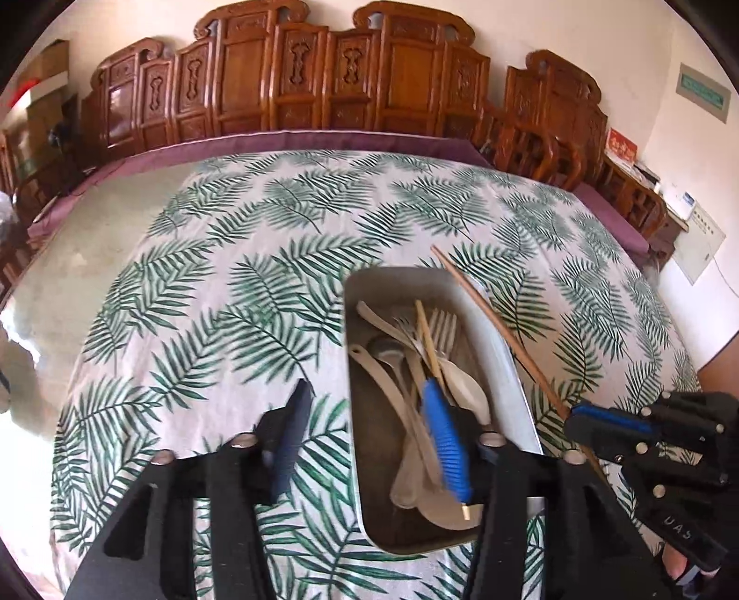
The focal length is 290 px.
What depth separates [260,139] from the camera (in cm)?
90.4

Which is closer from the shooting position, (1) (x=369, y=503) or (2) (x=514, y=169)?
(1) (x=369, y=503)

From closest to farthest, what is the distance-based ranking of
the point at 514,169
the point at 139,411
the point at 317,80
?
the point at 139,411
the point at 514,169
the point at 317,80

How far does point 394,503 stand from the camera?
14.1 cm

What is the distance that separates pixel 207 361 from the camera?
219mm

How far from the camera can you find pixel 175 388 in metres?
0.196

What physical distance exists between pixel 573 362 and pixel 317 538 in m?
0.301

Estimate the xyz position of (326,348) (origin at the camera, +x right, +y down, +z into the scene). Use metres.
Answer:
(-0.037, 0.041, 0.244)

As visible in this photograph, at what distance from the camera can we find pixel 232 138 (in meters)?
0.926

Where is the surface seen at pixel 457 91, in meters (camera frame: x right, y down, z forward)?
(0.375, -0.902, 0.959)

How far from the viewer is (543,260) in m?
0.373

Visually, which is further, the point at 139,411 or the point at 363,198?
the point at 363,198

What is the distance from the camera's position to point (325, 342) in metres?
0.247

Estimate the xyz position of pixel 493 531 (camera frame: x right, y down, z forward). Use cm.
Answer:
(2.7, 4.9, 4.2)

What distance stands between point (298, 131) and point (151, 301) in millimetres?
981

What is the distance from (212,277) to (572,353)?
0.415 metres

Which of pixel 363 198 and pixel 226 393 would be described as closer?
pixel 226 393

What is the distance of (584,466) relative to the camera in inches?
2.16

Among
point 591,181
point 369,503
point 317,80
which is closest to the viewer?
point 369,503

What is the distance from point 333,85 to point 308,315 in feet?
3.662

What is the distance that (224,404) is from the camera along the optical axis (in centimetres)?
19.7

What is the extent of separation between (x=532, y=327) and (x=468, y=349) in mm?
97

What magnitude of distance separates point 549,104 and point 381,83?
0.824 metres
